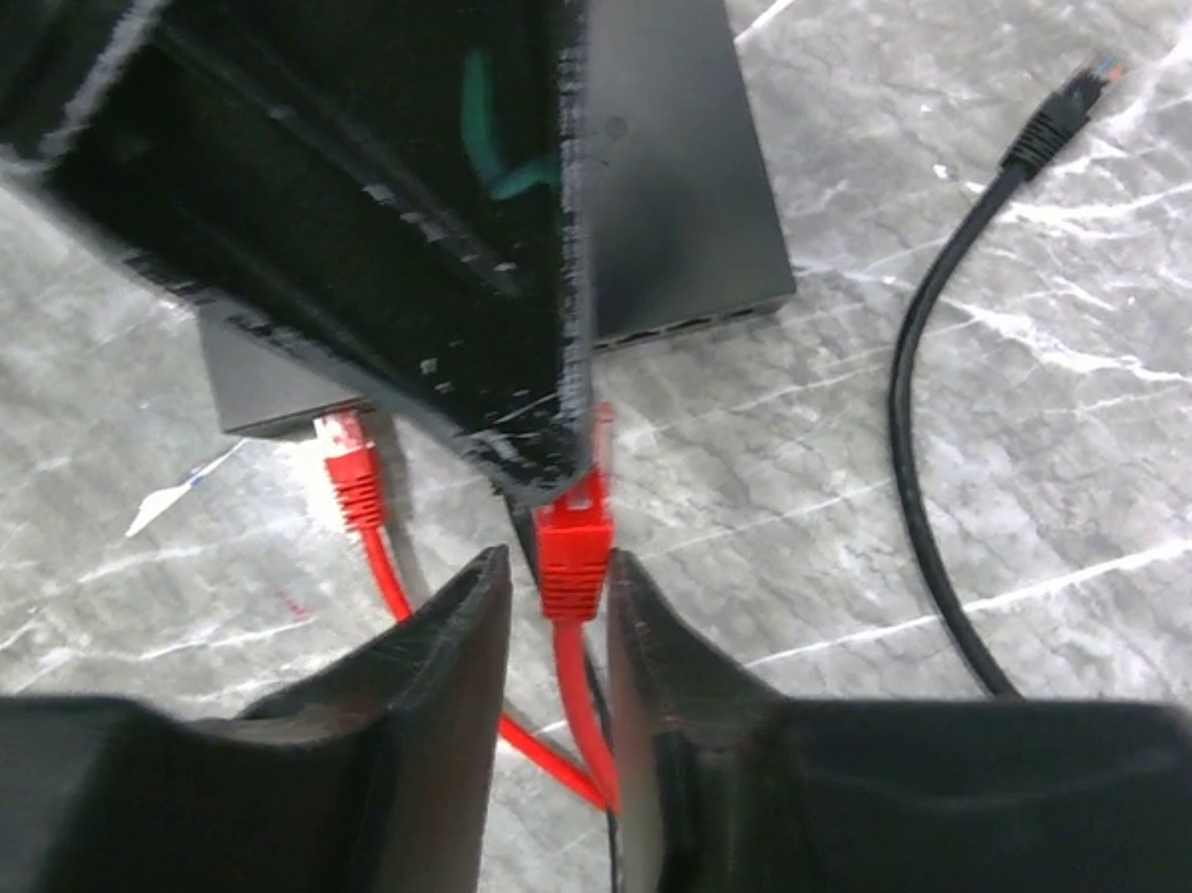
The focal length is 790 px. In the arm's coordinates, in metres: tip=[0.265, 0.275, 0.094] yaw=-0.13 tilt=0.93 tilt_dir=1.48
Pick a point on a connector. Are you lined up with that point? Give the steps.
Connector: pixel (1065, 114)
Spot straight below the gripper: (554, 570)
Error right in the image ≈ 0.137 m
Error up in the image ≈ 0.122 m
Image right, in the arm's axes = (cos(yaw), sin(yaw)) = (cos(-0.13), sin(-0.13)) = (0.992, -0.130)
Image up, in the arm's axes = (-sin(yaw), cos(yaw)) = (0.130, 0.992)
Move = error right · image right + error up · image up = 0.137 · (0.992, -0.130) + 0.122 · (0.130, 0.992) = (0.152, 0.103) m
New position = tip + move = (0.265, 0.275) + (0.152, 0.103) = (0.417, 0.378) m
Length of the move = √(0.152² + 0.103²) = 0.184 m
Lined up (within 0.02 m)? 0.184 ≥ 0.02, so no
